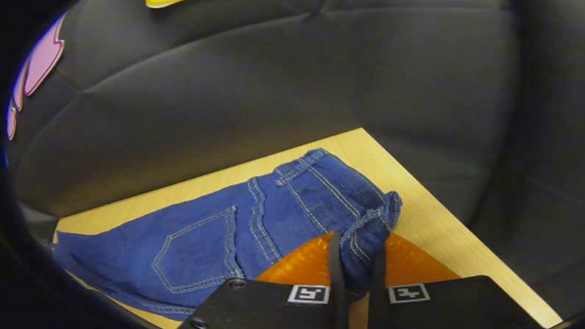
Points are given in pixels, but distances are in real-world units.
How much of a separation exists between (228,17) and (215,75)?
0.255ft

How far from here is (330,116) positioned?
1.018 feet

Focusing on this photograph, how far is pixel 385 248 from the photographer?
110 millimetres

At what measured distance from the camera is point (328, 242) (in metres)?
0.127

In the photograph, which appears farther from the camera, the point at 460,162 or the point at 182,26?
the point at 460,162

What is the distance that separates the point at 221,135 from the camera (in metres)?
0.306

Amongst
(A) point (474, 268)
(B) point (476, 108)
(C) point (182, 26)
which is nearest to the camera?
(A) point (474, 268)

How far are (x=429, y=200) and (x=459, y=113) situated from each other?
0.212 metres

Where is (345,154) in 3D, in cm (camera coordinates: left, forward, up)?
(-6.5, 28.2, 1.3)

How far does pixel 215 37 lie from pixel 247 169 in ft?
0.653

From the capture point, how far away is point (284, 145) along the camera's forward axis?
1.088 feet

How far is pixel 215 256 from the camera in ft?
0.591

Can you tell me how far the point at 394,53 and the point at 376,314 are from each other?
31.2 centimetres

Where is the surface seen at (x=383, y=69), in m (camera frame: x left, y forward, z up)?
(-0.115, 0.266, 0.143)

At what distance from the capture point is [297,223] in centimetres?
18.0

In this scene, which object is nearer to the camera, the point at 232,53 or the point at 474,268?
the point at 474,268

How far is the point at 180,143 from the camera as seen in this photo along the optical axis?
0.303m
